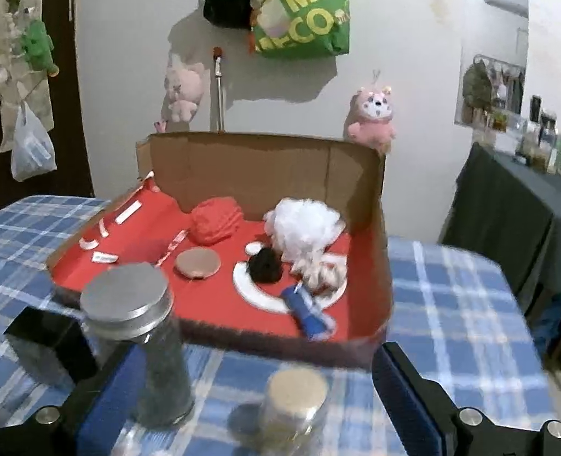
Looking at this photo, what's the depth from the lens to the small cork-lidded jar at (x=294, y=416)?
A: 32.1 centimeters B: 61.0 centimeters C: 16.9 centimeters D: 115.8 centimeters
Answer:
C
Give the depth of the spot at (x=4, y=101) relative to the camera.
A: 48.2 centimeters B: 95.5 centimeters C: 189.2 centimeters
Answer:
B
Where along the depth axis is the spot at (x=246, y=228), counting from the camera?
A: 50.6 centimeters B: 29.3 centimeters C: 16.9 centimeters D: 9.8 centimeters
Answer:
A
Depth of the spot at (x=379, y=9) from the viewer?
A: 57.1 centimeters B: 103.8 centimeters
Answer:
B
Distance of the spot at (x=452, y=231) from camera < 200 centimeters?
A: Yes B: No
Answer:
A
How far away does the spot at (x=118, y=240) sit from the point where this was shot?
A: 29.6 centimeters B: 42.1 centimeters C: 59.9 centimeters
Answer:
B
